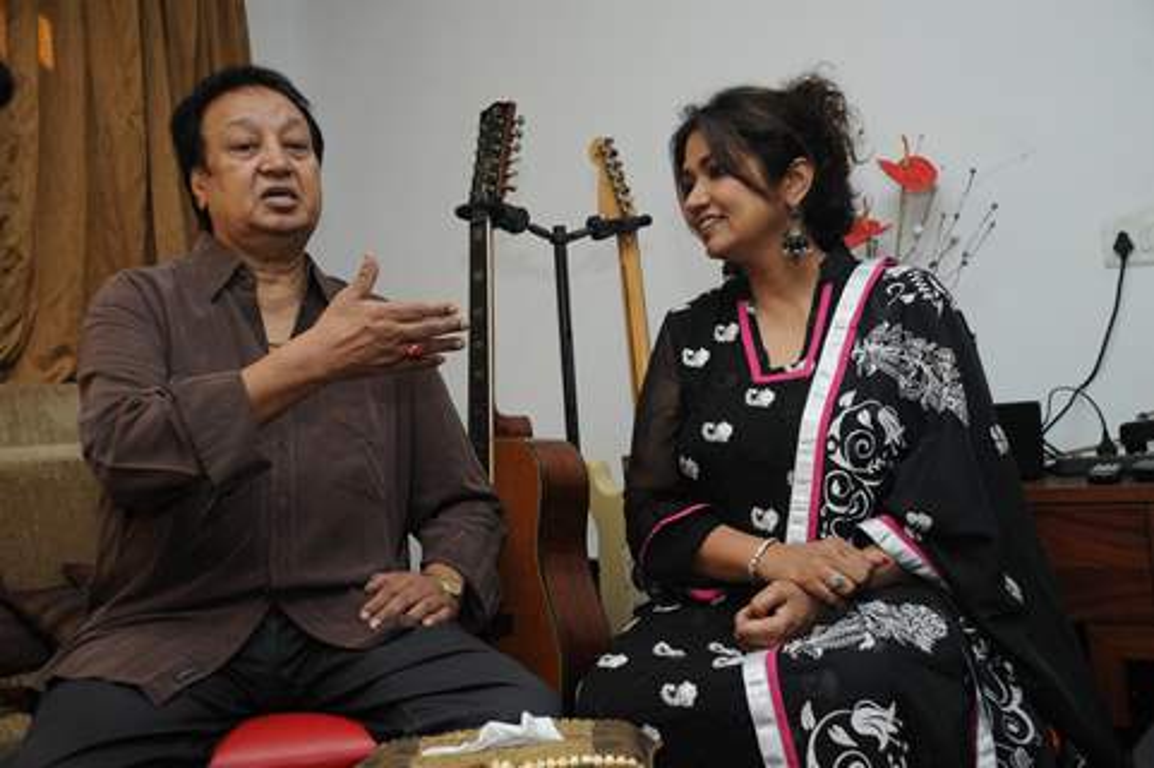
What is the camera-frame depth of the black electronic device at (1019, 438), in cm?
186.3
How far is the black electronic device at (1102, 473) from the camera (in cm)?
170.8
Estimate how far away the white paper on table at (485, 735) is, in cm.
92.8
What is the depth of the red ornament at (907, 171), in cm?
217.2
